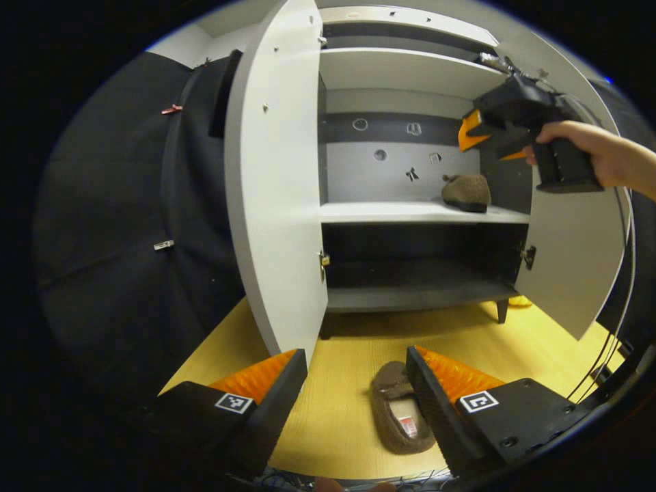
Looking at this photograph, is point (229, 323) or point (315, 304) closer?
point (315, 304)

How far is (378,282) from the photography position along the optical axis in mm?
506

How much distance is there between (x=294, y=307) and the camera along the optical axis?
248 millimetres

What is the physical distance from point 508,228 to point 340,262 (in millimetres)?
492

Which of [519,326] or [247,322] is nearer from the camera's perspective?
[519,326]

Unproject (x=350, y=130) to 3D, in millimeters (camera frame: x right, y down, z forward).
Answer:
(56, -403, 580)

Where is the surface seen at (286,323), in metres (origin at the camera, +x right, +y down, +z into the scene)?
(-0.047, 0.094, 0.220)

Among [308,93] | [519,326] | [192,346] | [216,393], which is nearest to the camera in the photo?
[216,393]

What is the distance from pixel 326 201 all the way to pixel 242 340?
1.632ft

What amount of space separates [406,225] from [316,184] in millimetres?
372

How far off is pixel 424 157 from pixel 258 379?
2.324 feet

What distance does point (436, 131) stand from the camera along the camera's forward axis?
1.775 ft

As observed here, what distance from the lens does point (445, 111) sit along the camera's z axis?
0.51 meters

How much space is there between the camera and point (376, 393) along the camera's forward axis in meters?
0.29

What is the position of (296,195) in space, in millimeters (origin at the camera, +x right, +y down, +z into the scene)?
(-41, -73, 268)

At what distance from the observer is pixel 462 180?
0.38 meters

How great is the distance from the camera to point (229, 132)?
0.424 feet

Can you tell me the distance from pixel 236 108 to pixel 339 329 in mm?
541

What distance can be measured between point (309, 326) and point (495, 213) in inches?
17.53

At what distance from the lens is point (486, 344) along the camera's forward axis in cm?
36.0

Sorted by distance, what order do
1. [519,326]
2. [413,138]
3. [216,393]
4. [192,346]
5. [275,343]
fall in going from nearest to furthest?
[216,393] < [275,343] < [519,326] < [413,138] < [192,346]

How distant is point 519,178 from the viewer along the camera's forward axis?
356mm

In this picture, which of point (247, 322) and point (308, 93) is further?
point (247, 322)
